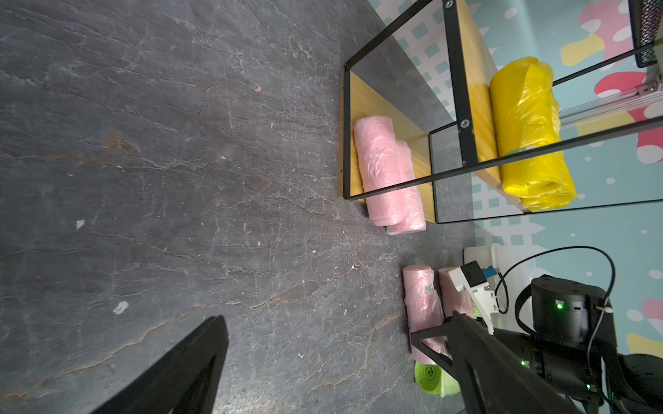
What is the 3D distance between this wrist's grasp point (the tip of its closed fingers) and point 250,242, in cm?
15.8

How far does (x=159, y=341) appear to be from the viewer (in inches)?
6.74

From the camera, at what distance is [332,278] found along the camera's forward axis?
0.293 m

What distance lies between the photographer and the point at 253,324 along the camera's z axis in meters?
0.219

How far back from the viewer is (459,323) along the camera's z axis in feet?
0.285

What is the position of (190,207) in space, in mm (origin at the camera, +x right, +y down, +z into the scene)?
(-123, 5, 198)

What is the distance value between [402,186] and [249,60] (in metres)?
0.217

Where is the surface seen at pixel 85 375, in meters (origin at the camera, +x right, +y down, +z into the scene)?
(-0.156, 0.102, 0.145)

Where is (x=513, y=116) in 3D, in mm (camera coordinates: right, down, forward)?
(191, -85, 247)

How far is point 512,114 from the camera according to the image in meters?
0.247

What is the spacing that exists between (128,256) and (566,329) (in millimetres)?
441

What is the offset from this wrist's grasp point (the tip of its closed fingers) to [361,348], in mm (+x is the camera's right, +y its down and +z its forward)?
(35, 135, 214)

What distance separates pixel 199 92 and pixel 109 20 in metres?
0.071

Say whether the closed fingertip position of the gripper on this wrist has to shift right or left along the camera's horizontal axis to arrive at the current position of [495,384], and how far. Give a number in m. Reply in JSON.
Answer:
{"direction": "right", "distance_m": 0.045}

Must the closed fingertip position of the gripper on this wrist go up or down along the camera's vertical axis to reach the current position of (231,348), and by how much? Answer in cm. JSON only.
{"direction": "down", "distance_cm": 7.1}

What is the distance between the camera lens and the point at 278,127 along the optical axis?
0.273 m

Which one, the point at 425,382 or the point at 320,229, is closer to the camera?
the point at 320,229

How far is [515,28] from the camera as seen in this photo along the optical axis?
0.514 m

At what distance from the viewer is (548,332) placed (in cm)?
28.1

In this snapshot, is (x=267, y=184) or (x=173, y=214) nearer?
(x=173, y=214)

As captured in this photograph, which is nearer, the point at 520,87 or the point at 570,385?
the point at 520,87

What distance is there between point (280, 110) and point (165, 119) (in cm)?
12.0

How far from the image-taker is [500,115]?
0.853ft

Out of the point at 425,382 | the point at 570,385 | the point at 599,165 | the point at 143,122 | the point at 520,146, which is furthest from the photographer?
the point at 599,165

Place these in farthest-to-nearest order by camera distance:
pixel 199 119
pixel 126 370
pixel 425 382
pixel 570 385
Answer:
1. pixel 425 382
2. pixel 570 385
3. pixel 199 119
4. pixel 126 370

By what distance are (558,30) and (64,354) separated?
2.856 ft

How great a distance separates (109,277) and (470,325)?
0.217 metres
